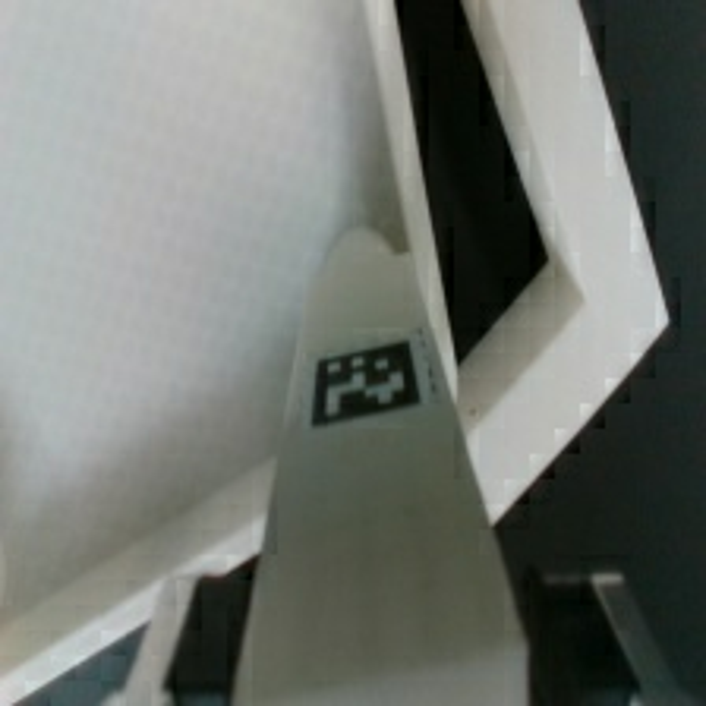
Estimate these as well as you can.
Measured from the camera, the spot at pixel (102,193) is 16.7 centimeters away.
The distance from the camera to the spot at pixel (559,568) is 20.0 centimeters.
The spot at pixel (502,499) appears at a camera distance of 16.4 centimeters.
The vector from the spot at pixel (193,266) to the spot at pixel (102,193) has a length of 3.2 centimeters.
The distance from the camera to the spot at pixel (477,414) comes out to 16.3 centimeters.
